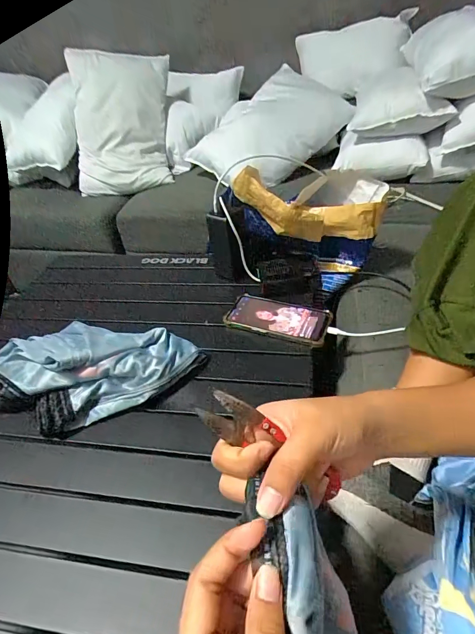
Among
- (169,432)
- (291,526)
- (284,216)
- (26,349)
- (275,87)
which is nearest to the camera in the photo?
(291,526)

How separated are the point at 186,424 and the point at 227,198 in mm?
453

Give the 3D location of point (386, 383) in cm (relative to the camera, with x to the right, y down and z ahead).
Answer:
(23.1, 10.3, 55.8)

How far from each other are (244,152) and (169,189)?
288 mm

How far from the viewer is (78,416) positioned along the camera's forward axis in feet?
1.539

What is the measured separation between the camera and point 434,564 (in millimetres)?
344

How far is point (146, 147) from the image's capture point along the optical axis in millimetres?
1280

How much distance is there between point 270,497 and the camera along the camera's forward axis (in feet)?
0.662

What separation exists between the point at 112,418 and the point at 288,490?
1.112ft

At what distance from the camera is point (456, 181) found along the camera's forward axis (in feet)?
3.517

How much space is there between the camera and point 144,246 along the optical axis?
1.187 metres

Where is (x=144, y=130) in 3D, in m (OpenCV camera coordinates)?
(-0.327, -0.653, 1.263)

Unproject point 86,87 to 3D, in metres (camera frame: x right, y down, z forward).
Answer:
(-0.504, -0.768, 1.204)

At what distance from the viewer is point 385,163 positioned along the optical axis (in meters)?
1.123

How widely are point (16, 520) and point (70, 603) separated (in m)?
0.115

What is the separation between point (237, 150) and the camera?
1.166 m

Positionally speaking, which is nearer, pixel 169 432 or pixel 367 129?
pixel 169 432

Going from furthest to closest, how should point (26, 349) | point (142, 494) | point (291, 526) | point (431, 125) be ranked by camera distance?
point (431, 125) → point (26, 349) → point (142, 494) → point (291, 526)

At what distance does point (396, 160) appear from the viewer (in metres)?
1.112

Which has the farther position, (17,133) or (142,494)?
(17,133)

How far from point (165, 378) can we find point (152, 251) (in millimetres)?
786

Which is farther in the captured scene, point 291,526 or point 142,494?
point 142,494

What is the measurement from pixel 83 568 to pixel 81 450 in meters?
0.135
